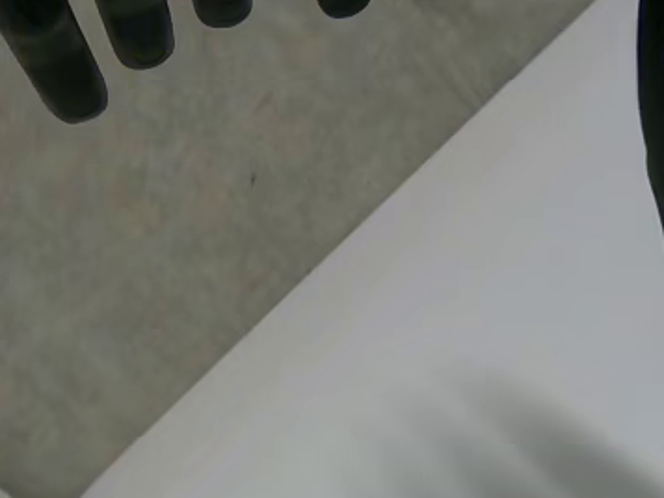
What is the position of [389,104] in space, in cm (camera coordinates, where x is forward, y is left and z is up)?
(68.5, -5.4, 13.3)

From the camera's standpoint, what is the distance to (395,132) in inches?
27.17

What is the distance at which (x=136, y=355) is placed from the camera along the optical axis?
67.2 cm

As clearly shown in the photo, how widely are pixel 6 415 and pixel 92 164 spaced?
237 mm

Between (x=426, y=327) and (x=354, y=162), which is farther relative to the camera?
(x=354, y=162)

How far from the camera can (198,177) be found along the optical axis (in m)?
0.66

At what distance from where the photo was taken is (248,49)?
0.65 metres

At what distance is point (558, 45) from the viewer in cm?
68.8

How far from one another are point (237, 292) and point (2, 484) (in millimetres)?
274

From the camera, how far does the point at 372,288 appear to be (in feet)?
1.95

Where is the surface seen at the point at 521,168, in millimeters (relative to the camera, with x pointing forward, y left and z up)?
(562, -147, 62)

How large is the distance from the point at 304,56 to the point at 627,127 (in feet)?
0.94

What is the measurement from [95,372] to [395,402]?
319mm

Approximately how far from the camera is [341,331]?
0.58 m

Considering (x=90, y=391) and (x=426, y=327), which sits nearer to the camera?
(x=426, y=327)

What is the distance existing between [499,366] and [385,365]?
0.10m

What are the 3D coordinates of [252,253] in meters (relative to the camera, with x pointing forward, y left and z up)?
(0.680, 0.073, -0.005)

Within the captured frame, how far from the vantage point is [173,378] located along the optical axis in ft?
2.24

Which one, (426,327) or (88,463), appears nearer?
(426,327)

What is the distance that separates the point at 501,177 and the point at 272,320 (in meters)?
0.24

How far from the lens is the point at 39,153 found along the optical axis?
0.62 meters
